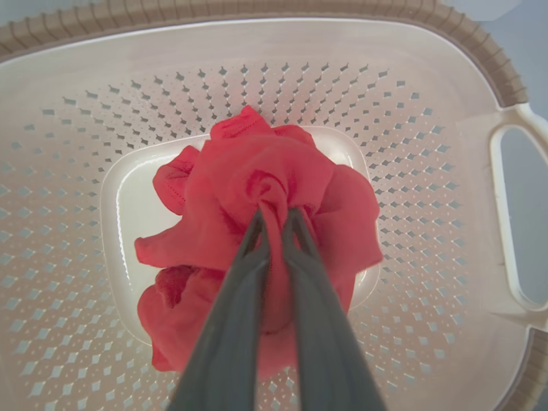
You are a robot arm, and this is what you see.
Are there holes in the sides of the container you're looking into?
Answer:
Yes, its sides are covered in small holes.
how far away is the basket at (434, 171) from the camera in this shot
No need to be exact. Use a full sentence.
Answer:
The depth of the basket at (434, 171) is 219 millimeters.
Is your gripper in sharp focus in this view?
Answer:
No, it's blurry.
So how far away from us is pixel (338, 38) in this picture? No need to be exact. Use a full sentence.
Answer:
The image puts pixel (338, 38) at a depth of 147 millimeters.
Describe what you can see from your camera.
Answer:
I'm looking down into a pale plastic basket with small holes in its sides, a tan woven-look rim and a white handle on the right. A crumpled piece of red fabric lies in the bottom. My dark, blurry gripper fingers reach in from the lower edge of the view, over the fabric.
